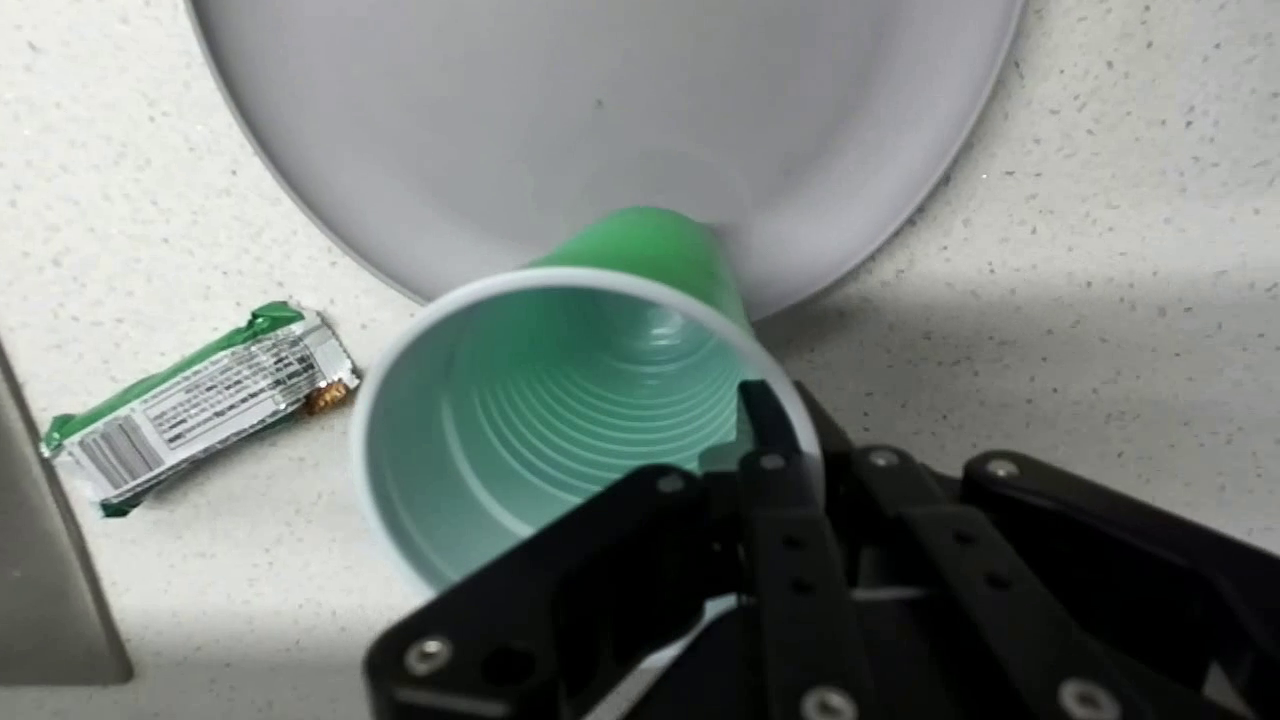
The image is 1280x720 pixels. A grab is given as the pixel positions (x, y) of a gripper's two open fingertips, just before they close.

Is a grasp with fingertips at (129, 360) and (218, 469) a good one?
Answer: Yes

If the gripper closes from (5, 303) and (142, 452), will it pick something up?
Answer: No

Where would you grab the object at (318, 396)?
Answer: [[149, 343], [246, 456]]

